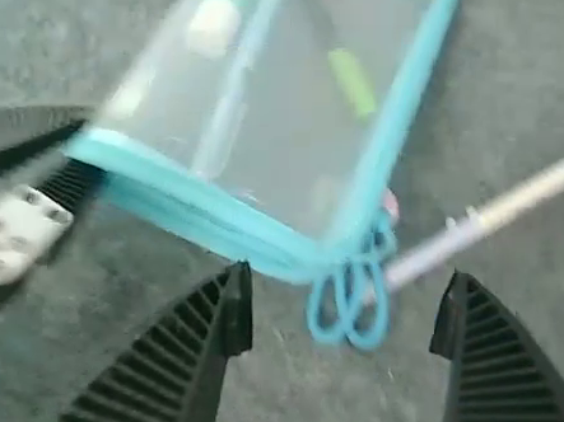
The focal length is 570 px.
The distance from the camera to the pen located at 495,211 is 31 cm.
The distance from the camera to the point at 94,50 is 32 cm.
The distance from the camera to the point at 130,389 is 9 cm.
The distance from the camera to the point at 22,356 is 31 cm.
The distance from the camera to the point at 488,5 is 33 cm.
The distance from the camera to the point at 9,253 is 19 cm.
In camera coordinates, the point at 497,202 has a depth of 31 cm.
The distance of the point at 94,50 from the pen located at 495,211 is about 24 cm.
